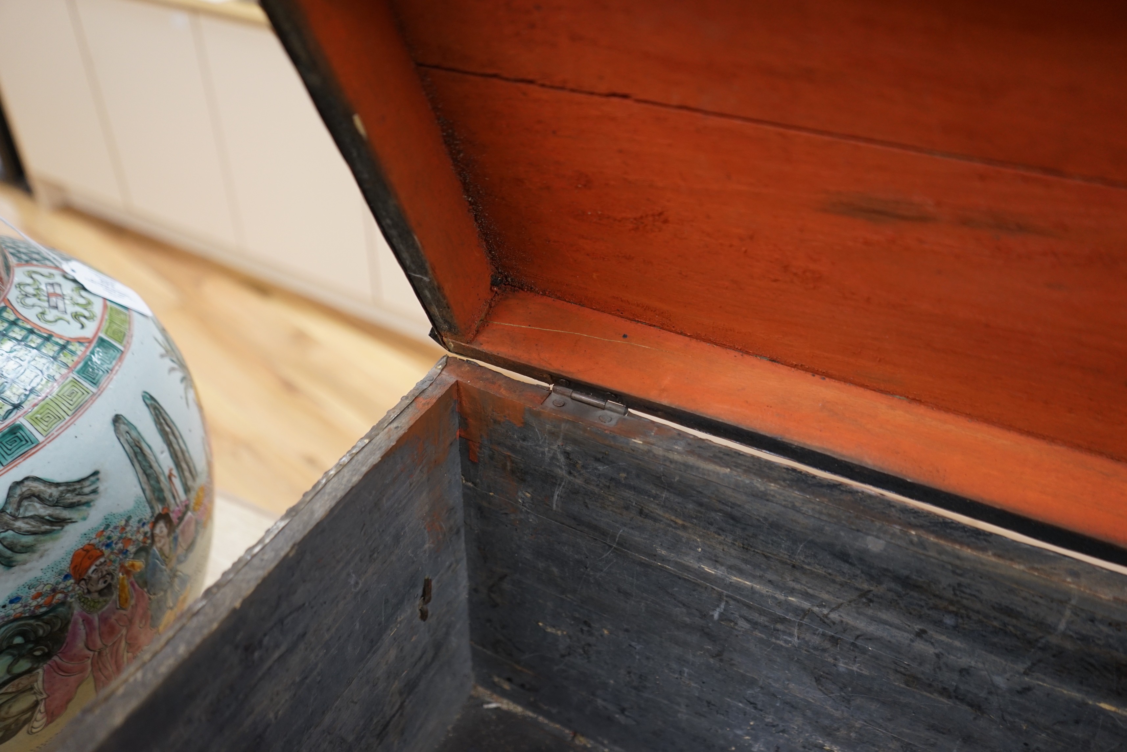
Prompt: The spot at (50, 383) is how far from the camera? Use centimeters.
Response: 71.3 cm

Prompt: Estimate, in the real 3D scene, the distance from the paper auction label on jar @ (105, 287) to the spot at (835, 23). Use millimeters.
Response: 496 mm

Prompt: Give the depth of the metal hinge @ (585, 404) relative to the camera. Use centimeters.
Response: 76.0 cm

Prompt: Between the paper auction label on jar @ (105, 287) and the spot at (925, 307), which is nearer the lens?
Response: The spot at (925, 307)

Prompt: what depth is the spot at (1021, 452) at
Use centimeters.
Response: 68.1 cm

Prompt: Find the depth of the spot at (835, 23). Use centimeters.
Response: 55.9 cm

